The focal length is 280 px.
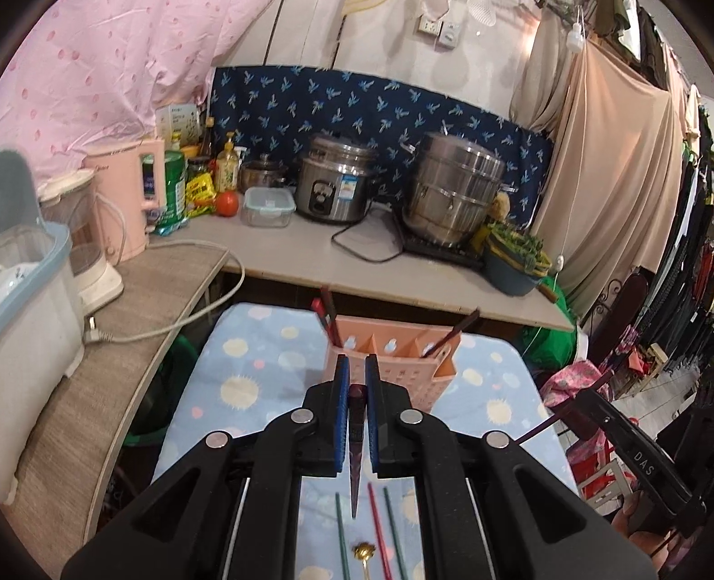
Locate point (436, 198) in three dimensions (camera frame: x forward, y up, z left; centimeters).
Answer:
(72.6, 25.5, -22.3)

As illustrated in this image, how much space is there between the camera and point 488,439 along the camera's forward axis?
0.211 ft

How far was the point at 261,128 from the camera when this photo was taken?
3.049ft

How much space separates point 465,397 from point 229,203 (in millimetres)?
784

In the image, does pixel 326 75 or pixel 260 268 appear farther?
pixel 326 75

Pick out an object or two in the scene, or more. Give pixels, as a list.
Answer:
- small gold spoon (362, 557)

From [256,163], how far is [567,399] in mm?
1535

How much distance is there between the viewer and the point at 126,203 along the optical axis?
397mm

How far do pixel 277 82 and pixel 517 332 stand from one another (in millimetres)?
1292

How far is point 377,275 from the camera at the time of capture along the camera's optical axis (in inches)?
26.78

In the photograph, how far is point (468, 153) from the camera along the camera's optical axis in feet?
2.09

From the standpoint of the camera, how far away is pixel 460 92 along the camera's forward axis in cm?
91.0

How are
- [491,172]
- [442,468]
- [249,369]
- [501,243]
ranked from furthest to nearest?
[501,243] → [491,172] → [249,369] → [442,468]

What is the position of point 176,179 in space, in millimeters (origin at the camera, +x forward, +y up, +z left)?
(551, 277, 452)

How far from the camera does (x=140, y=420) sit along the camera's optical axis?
15.93 inches

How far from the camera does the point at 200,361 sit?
0.41 m

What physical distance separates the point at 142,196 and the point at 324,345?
0.51 m

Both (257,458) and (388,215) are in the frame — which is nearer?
(257,458)
